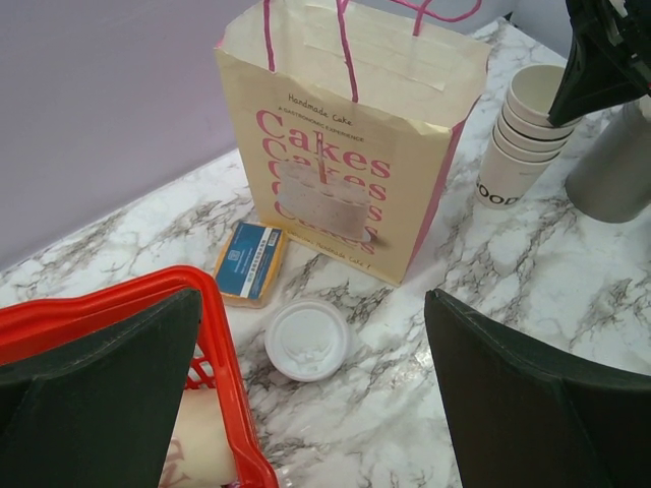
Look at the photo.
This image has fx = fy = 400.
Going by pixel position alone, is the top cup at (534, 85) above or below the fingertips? above
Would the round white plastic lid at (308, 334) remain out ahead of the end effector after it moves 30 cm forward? no
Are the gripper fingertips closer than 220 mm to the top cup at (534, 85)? no
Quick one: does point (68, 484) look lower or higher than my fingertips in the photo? lower
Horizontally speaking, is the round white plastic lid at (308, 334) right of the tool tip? no
